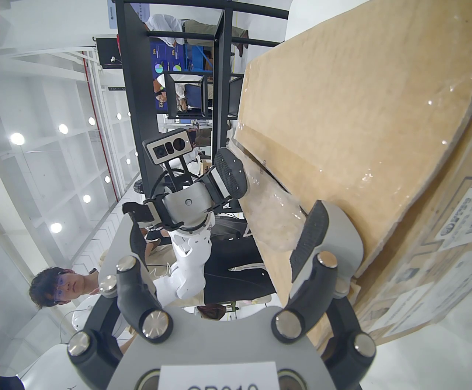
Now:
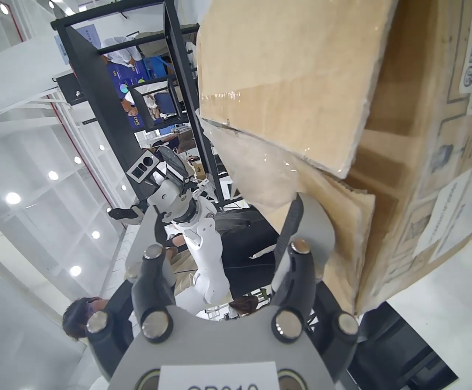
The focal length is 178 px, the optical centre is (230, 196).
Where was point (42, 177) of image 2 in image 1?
[52, 127]
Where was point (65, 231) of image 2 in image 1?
[58, 186]
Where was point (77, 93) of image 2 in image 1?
[112, 58]
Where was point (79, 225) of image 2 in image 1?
[73, 184]
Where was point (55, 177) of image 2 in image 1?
[65, 131]
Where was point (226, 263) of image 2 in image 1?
[207, 269]
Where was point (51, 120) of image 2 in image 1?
[78, 75]
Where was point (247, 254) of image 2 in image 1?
[228, 265]
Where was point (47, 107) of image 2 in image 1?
[78, 62]
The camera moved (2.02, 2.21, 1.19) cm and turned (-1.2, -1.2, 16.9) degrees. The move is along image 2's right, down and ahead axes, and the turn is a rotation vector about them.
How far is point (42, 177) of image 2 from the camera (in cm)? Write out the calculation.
Match in image 1: (52, 127)
Lens distortion: too large to triangulate
Depth: about 337.7 cm
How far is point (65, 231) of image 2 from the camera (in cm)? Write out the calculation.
Match in image 1: (58, 186)
Lens distortion: too large to triangulate
Depth: about 354.2 cm
